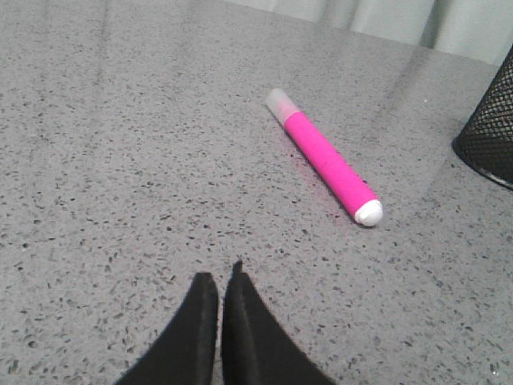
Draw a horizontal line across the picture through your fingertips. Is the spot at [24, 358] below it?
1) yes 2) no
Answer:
1
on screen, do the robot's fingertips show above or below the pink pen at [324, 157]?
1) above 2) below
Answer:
2
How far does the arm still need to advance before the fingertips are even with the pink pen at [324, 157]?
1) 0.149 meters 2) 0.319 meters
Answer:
1
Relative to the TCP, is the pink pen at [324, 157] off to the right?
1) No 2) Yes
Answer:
2
